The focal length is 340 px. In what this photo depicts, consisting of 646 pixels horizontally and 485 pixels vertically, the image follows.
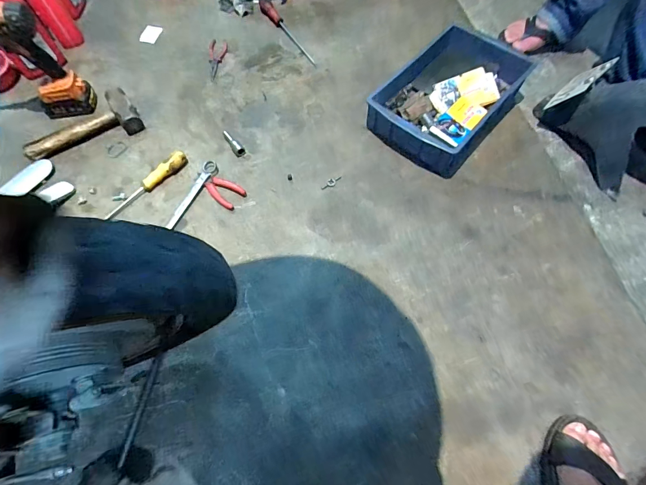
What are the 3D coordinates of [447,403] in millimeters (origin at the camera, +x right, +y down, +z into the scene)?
(212, 273, 585)

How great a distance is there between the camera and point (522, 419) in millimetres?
581

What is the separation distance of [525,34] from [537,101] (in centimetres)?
24.0

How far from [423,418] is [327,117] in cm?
69.5

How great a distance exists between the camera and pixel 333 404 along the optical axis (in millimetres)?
586

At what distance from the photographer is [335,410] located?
1.911ft

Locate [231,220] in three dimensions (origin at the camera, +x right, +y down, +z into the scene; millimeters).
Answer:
(-195, -47, 740)

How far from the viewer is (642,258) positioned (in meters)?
0.763

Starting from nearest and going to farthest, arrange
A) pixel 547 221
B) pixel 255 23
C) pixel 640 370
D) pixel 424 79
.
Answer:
pixel 640 370
pixel 547 221
pixel 424 79
pixel 255 23

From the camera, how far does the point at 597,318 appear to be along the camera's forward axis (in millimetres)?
658

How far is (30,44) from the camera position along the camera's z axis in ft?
2.430

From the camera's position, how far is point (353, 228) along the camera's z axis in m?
0.725

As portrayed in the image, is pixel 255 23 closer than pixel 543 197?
No

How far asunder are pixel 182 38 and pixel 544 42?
104.3 centimetres

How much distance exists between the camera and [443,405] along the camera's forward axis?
1.920 feet

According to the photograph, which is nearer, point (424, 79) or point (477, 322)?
point (477, 322)

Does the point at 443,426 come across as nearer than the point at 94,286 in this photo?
No

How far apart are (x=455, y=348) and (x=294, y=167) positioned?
0.508 metres

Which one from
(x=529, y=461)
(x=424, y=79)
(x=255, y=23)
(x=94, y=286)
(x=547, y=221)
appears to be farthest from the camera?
(x=255, y=23)

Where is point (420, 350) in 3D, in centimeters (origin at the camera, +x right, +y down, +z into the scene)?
(17.5, 19.4, 61.9)

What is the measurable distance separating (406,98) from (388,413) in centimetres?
71.7

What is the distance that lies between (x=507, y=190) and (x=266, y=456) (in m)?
0.739

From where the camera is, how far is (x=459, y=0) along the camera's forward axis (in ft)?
3.720
